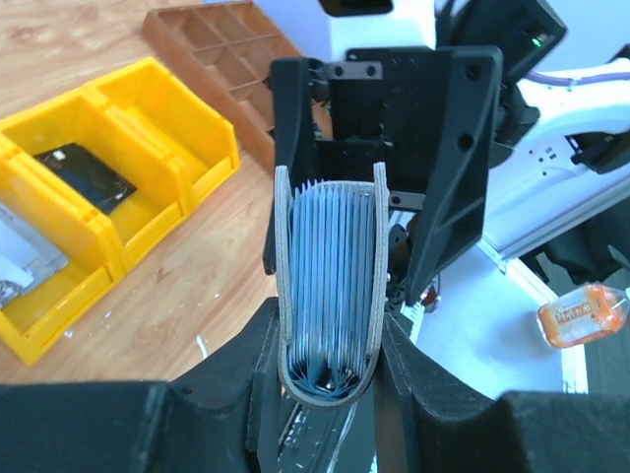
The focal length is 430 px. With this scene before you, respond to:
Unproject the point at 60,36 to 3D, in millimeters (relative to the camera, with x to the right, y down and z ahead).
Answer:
(-352, -276, 599)

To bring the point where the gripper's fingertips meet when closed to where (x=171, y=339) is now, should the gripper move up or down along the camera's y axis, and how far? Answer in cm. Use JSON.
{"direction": "down", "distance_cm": 9.4}

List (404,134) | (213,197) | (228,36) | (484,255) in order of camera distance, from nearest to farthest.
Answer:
(404,134) < (213,197) < (228,36) < (484,255)

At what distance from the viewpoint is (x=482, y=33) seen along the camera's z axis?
263 millimetres

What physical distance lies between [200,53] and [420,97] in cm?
60.1

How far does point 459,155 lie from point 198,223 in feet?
1.419

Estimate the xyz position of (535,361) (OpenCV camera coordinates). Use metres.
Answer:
(0.446, 0.251, 0.833)

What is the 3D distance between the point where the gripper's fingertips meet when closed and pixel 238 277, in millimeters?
426

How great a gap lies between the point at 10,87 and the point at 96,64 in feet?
0.404

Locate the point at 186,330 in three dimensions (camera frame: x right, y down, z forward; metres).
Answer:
(-0.146, 0.107, 0.488)

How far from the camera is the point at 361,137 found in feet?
0.806

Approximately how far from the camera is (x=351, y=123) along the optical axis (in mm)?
246

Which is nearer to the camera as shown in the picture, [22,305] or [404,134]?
[404,134]

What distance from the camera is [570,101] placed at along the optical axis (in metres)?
0.380

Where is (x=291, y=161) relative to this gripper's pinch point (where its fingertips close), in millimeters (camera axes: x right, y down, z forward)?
(-17, -60, 81)

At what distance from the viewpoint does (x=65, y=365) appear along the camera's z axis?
16.09 inches

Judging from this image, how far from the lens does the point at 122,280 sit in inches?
18.81

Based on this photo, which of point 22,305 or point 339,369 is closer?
point 339,369

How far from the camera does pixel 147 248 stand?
48.1 cm

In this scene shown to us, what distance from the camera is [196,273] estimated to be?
1.738 feet

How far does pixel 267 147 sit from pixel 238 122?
0.061m

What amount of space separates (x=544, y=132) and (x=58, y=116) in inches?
19.82

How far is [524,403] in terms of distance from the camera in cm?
3.2

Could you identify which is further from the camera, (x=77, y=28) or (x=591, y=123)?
(x=77, y=28)

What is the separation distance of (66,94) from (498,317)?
803 mm

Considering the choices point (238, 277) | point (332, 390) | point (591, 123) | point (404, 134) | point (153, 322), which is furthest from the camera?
point (238, 277)

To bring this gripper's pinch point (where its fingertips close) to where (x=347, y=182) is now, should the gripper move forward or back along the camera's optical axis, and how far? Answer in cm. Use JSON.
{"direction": "back", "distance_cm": 2.8}
